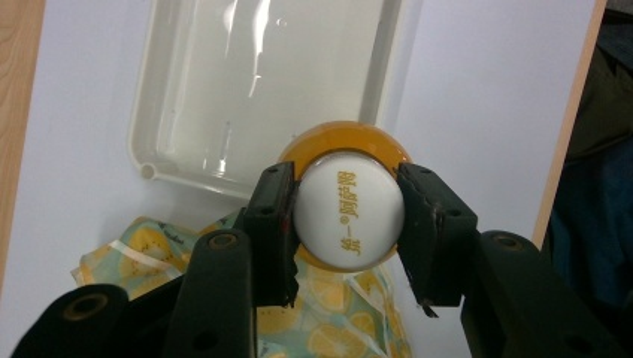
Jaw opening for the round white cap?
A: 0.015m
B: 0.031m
B: 0.031m
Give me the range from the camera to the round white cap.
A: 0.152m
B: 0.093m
B: 0.093m
